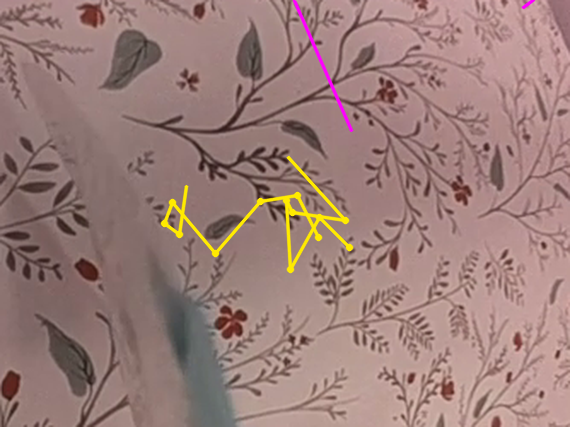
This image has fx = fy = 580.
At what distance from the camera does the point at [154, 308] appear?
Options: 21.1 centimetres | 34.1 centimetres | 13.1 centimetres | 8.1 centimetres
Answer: 21.1 centimetres
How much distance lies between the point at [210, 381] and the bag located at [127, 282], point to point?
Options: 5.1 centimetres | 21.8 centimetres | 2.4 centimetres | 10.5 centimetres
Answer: 5.1 centimetres
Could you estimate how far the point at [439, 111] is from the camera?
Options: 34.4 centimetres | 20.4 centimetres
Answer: 34.4 centimetres
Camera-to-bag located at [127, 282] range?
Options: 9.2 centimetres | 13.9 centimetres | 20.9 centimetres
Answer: 20.9 centimetres
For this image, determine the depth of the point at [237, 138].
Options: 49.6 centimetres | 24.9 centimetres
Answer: 24.9 centimetres
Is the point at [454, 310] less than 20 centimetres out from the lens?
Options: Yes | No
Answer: No
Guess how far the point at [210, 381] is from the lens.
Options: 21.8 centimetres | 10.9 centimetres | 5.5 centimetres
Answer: 21.8 centimetres
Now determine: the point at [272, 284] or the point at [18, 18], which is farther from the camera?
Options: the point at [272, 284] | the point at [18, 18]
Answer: the point at [272, 284]
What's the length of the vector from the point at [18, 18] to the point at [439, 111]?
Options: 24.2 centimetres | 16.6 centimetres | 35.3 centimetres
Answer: 24.2 centimetres
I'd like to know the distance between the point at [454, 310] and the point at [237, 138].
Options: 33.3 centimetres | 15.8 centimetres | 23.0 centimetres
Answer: 15.8 centimetres
